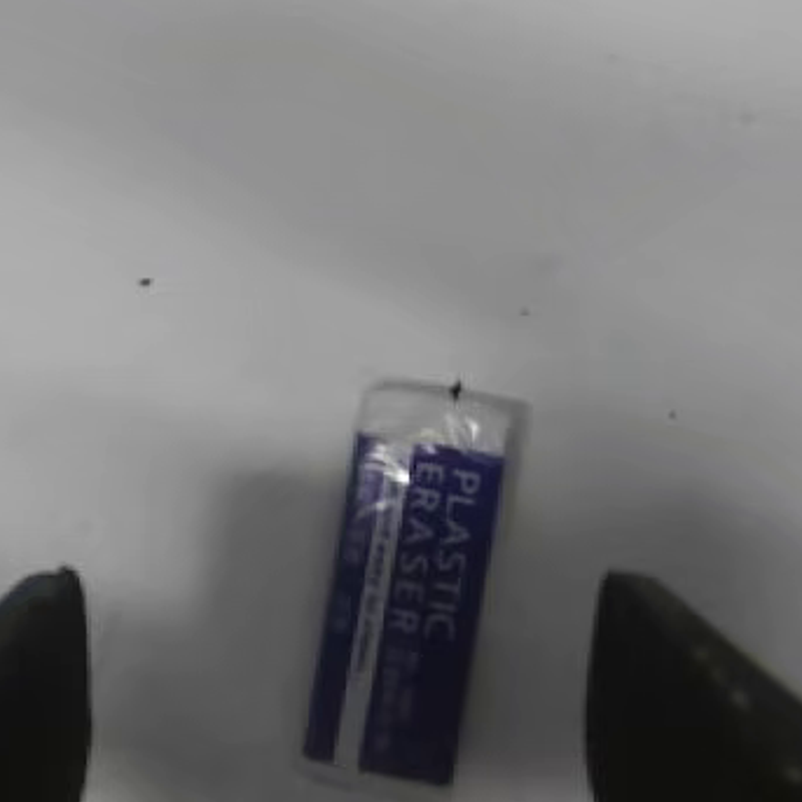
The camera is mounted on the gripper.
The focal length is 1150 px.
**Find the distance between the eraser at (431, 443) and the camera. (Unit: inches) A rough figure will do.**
6

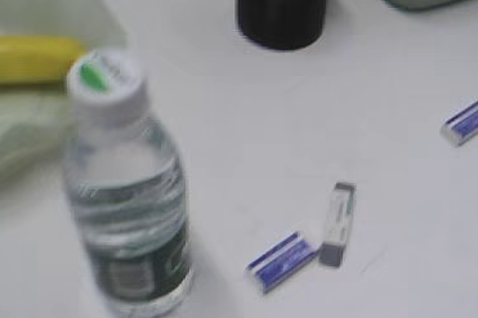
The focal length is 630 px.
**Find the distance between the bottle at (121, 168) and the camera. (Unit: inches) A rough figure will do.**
11

